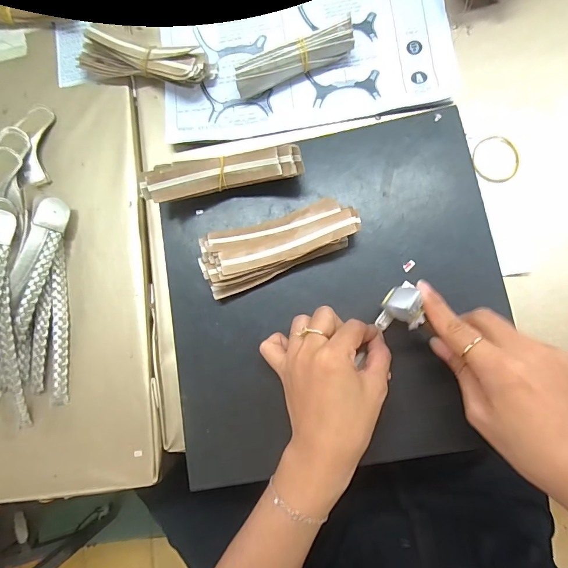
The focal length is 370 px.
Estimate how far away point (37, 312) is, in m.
0.345
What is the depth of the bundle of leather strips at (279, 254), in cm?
33.1
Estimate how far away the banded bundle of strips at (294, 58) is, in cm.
37.6
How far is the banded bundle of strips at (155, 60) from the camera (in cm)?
39.1
